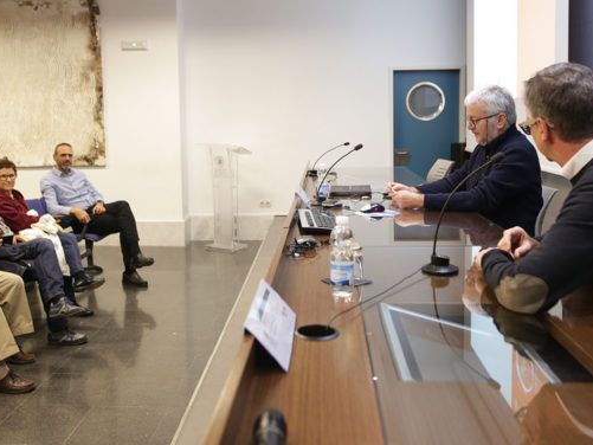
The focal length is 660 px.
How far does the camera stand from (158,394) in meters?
3.05

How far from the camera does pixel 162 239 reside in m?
7.07

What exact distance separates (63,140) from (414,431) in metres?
6.61

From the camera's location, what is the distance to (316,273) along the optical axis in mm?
2070

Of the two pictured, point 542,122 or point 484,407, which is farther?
point 542,122

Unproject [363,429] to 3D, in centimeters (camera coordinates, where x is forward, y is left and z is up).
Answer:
(107, -11, -33)

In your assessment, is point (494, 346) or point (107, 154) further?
point (107, 154)

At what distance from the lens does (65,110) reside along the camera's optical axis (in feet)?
22.8

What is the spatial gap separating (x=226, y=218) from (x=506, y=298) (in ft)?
17.8

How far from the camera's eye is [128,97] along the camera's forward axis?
6.93 meters

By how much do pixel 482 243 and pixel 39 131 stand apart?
573 centimetres

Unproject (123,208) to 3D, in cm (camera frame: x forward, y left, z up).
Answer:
(533, 140, 11)

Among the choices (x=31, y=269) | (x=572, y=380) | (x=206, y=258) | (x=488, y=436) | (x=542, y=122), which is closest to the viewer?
(x=488, y=436)

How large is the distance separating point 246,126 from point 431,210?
4.08 meters

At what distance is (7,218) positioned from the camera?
169 inches

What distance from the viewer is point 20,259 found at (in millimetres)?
3894

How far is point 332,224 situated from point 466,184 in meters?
1.03

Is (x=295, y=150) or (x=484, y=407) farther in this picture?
(x=295, y=150)

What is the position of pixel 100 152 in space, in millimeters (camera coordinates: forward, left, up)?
(6992, 2094, 751)

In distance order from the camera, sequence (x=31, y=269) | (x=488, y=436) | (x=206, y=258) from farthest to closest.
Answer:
(x=206, y=258) → (x=31, y=269) → (x=488, y=436)

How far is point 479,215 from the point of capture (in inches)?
126

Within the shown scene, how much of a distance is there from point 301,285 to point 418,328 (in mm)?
460

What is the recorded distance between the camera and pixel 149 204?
709 centimetres
